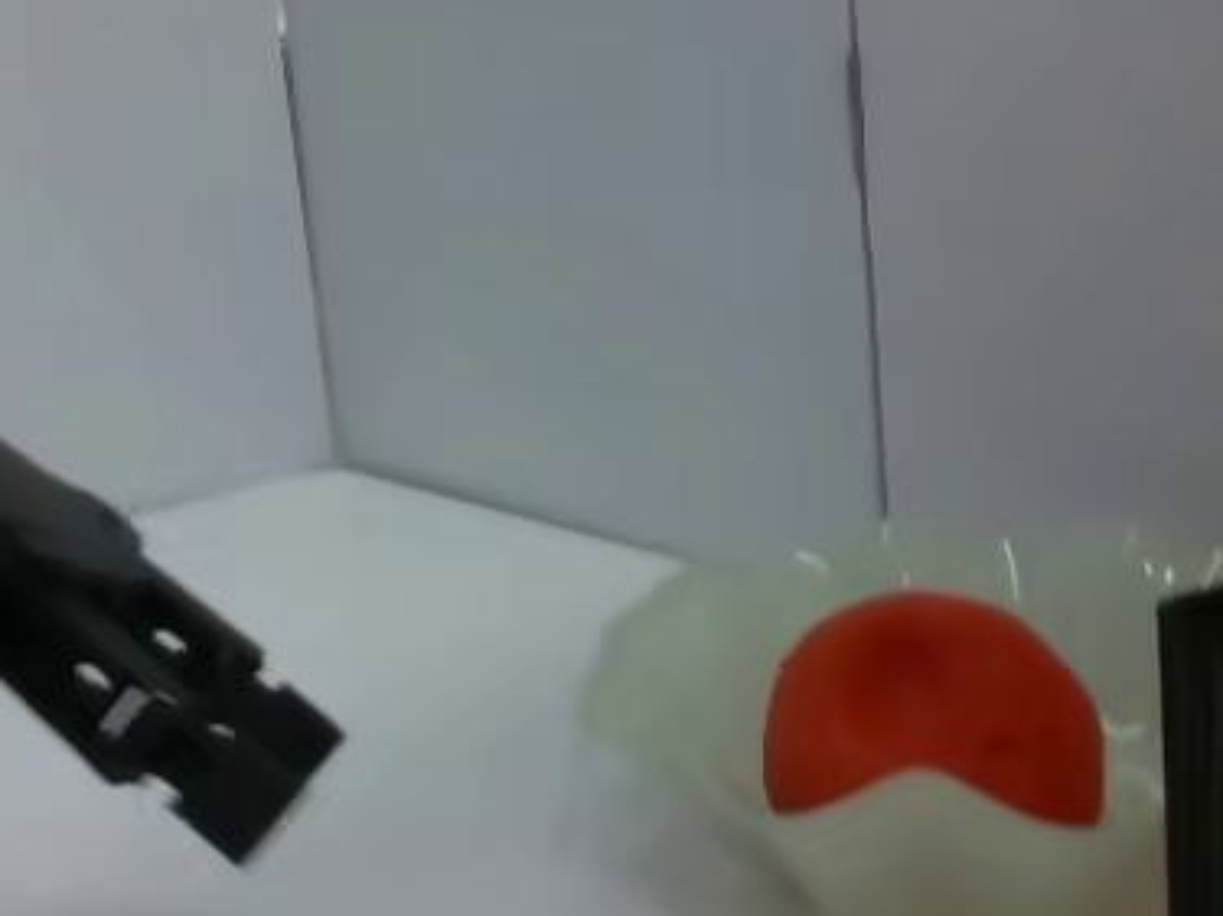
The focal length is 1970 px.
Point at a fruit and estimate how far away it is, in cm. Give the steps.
Pixel: (905, 682)
Opposite edges: (773, 696), (1096, 714)
Size in pixels = √((1096 - 773)² + (714 - 696)²) = 324 px
True size ≈ 8.1 cm
Depth = focal length × true size / size in pixels = 1970 × 8.1 / 324 = 49.2 cm
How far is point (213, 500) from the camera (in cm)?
100.2
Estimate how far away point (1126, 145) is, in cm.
59.3
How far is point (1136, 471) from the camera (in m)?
0.61
